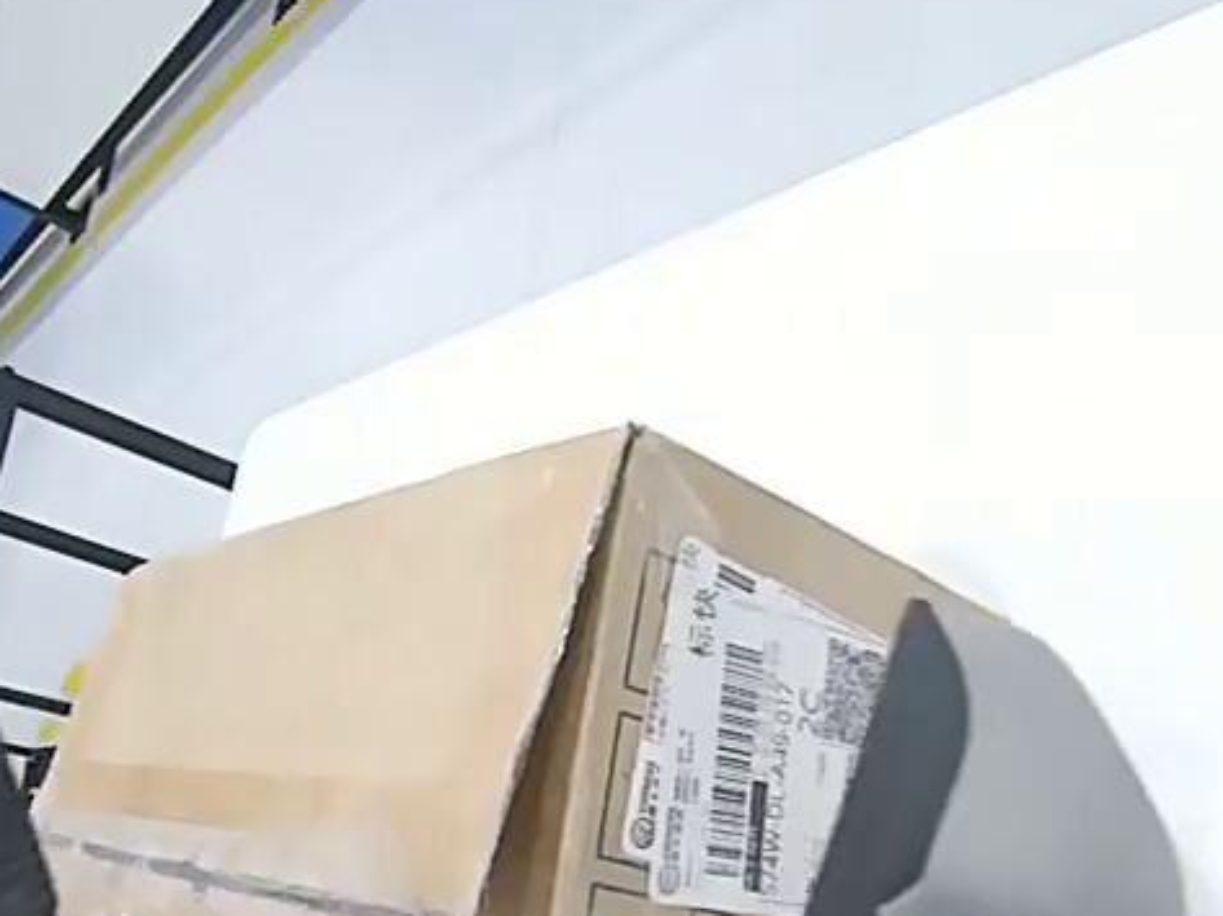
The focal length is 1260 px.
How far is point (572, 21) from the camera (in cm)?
185.4
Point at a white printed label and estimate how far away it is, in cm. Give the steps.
Position in the image: (758, 764)
Opposite edges: (717, 913), (783, 583)
Size in pixels = √((783 − 717)² + (913 − 583)²) = 337 px
Physical size ≈ 8.1 cm
Distance = focal length × physical size / size in pixels = 1260 × 8.1 / 337 = 30.3 cm
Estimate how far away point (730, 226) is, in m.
0.526
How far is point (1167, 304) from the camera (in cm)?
35.7
